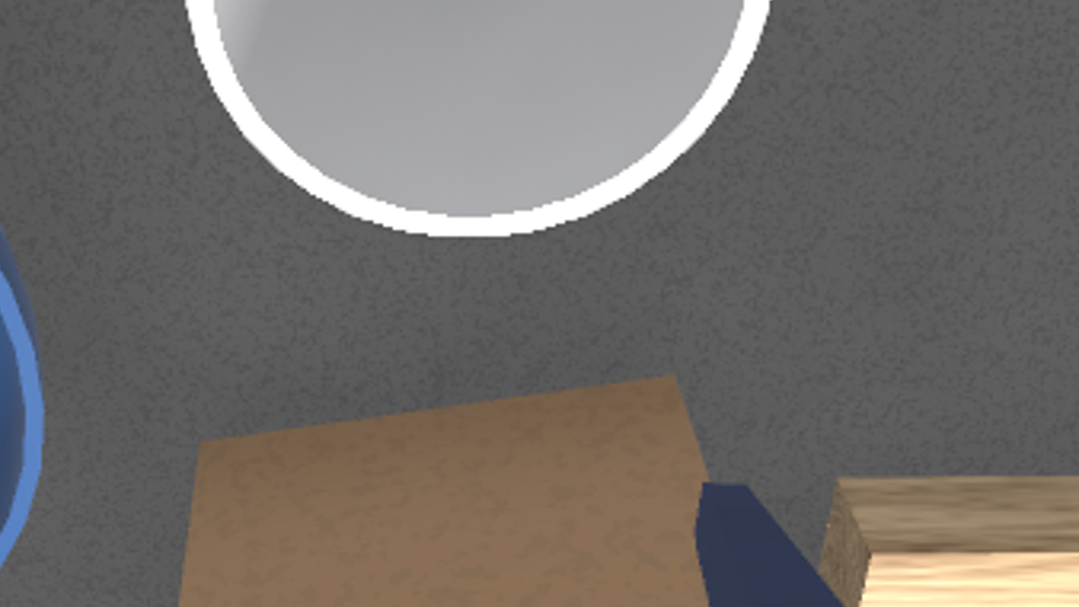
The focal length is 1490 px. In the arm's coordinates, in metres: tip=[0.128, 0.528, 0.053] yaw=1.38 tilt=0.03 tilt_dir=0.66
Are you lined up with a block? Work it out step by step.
Block: at (1032, 570)
Spot straight below the gripper: (343, 195)
Offset right in the picture ≈ 0.148 m
Offset up in the picture ≈ -0.122 m
Picture right, in the arm's axes = (cos(yaw), sin(yaw)) = (cos(1.38), sin(1.38)) = (0.190, 0.982)
Picture up, in the arm's axes = (-sin(yaw), cos(yaw)) = (-0.982, 0.190)
Move = offset right * picture right + offset up * picture up = 0.148 * (0.190, 0.982) + (-0.122) * (-0.982, 0.190) = (0.148, 0.122) m
Goal = tip + move = (0.128, 0.528) + (0.148, 0.122) = (0.276, 0.650) m
Distance to move = sqrt(0.148^2 + 0.122^2) = 0.192 m
Lined up (within 0.02 m)? 0.192 >= 0.02, so no
